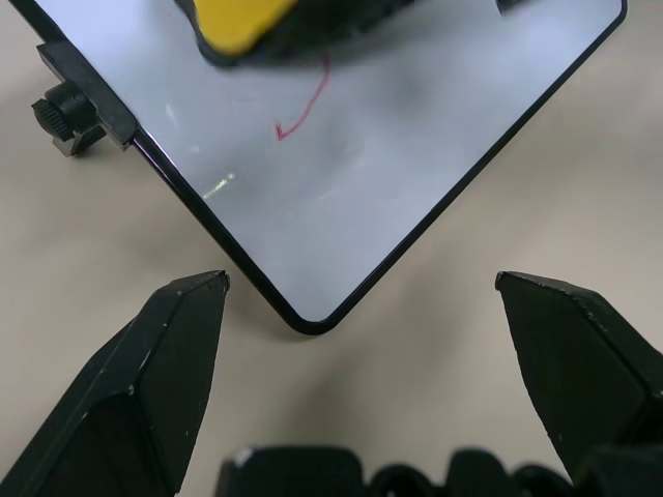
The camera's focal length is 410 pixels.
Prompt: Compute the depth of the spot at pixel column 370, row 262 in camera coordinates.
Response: ~0.155 m.

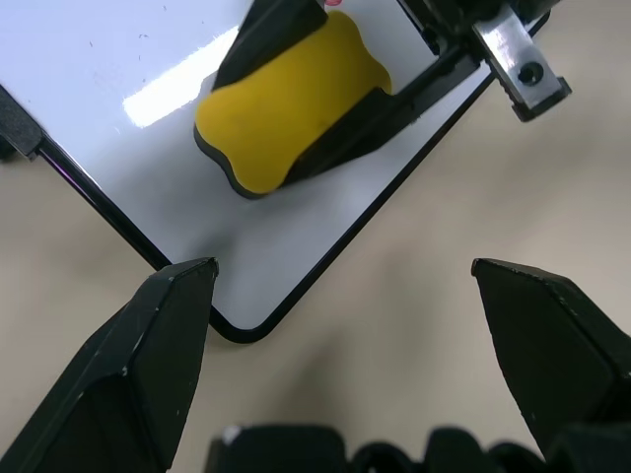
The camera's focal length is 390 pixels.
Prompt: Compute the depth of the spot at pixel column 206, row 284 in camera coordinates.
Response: ~0.098 m.

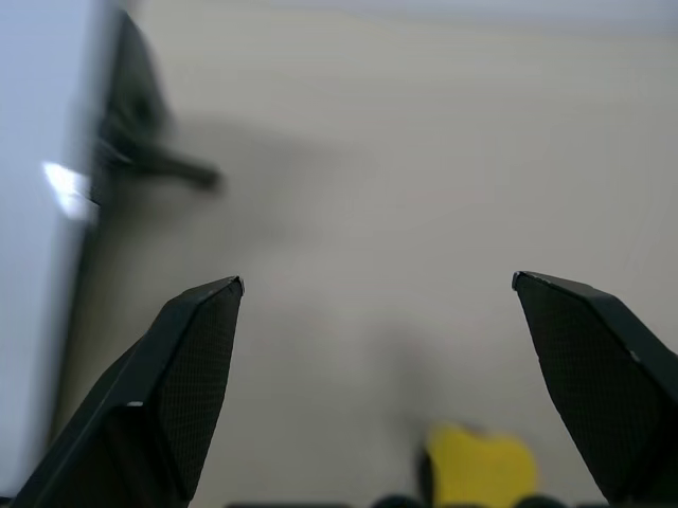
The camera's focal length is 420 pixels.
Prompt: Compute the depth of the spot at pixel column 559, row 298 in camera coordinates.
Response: ~0.084 m.

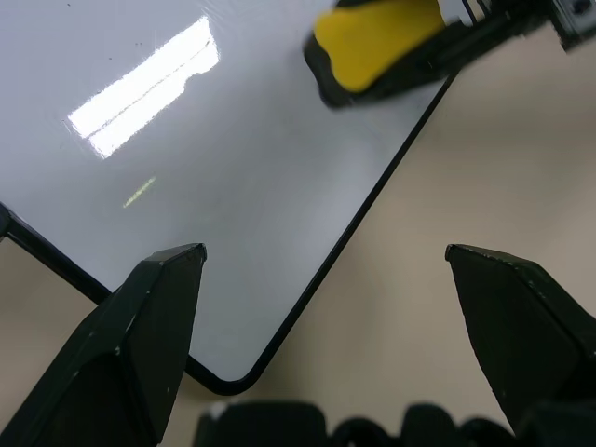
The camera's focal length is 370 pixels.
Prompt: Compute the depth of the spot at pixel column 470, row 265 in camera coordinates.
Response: ~0.093 m.

